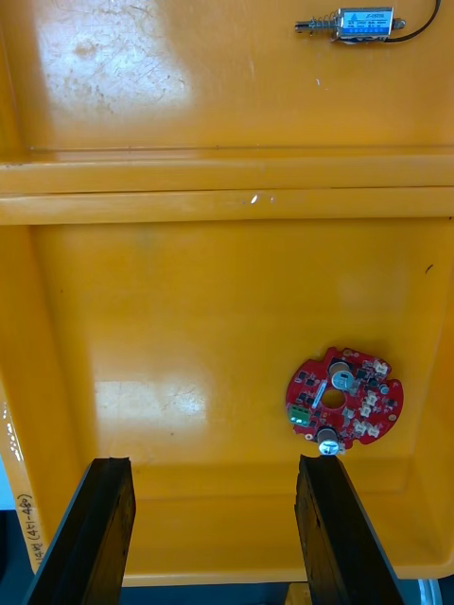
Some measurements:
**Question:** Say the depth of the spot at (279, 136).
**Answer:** approximately 23.6 cm

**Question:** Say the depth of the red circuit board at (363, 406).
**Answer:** approximately 29.4 cm

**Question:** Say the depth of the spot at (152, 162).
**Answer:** approximately 18.2 cm

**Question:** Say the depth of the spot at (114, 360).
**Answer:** approximately 29.4 cm

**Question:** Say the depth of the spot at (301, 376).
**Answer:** approximately 29.8 cm

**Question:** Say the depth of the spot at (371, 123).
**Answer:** approximately 23.4 cm

